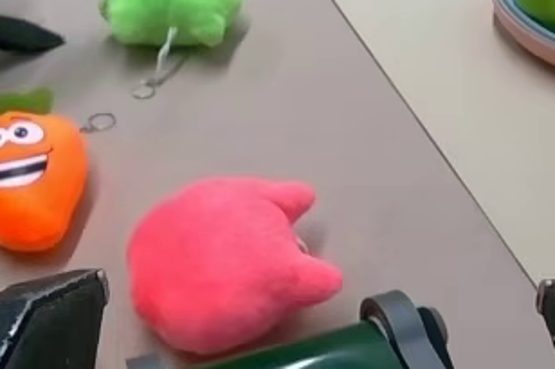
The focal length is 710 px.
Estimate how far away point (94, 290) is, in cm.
9.7
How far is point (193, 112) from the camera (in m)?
0.460
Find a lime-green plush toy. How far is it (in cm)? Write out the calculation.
Position in the image: (182, 0)
Edge pixels: (100, 2), (240, 2)
Span in pixels = 240 - 100 = 140 px
Actual span ~ 9.6 cm
Depth = focal length * actual span / span in pixels = 710 * 9.6 / 140 = 48.7 cm
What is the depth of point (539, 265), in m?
0.377
